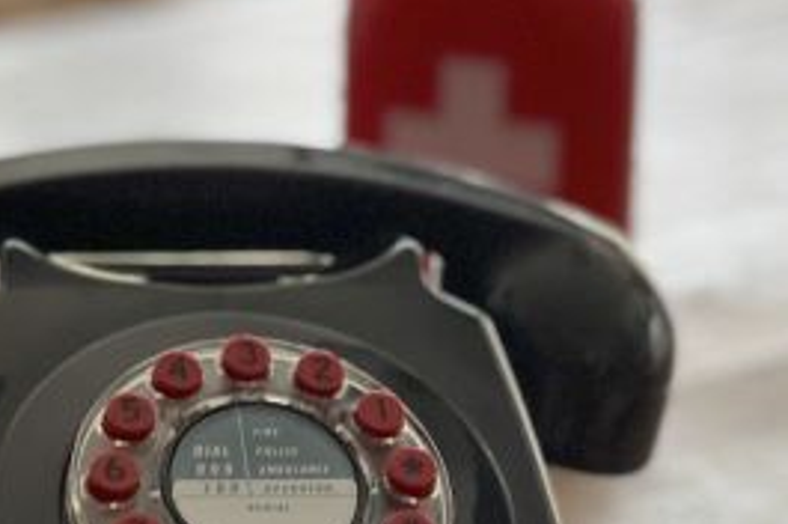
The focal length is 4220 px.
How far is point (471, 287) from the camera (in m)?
0.99
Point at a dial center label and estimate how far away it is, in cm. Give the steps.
Position in the image: (263, 483)
Opposite edges: (173, 459), (355, 510)
Span in the image = sqrt((355 - 173)^2 + (510 - 459)^2) = 189 px
True span ≈ 4.1 cm
Distance = focal length * true span / span in the image = 4220 * 4.1 / 189 = 91.5 cm
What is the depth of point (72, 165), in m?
0.98
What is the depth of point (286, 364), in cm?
93.7
